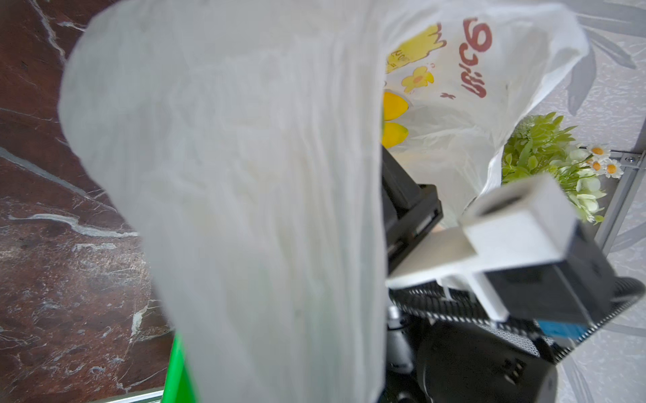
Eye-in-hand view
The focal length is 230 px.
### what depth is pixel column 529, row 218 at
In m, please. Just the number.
0.074

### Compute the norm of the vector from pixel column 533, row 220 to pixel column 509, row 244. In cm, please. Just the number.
1.2

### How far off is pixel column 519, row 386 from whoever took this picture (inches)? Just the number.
4.7

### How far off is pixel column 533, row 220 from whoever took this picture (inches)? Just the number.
2.9

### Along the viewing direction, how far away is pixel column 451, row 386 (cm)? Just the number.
14.0

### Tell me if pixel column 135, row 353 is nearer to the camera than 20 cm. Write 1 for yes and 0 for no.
0

